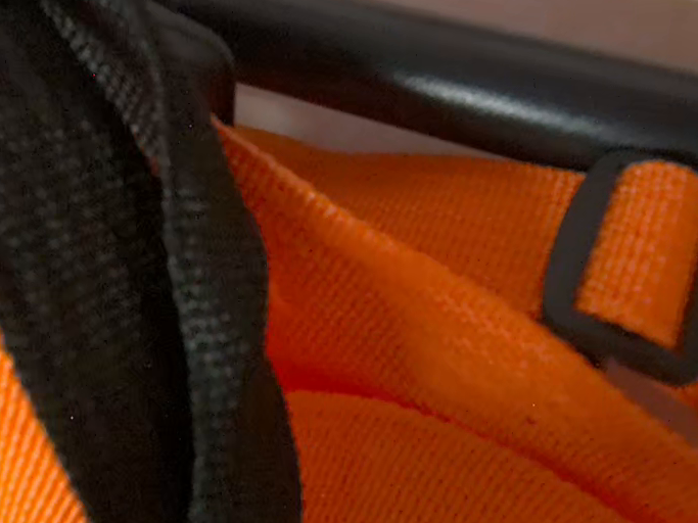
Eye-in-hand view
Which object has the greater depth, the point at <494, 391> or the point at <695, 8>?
The point at <695, 8>.
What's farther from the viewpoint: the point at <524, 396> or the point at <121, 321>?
The point at <524, 396>.
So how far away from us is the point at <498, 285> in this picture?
11 cm.
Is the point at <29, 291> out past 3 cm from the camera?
Yep.
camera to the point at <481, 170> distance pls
12 cm.
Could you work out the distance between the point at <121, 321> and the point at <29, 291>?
1 cm.
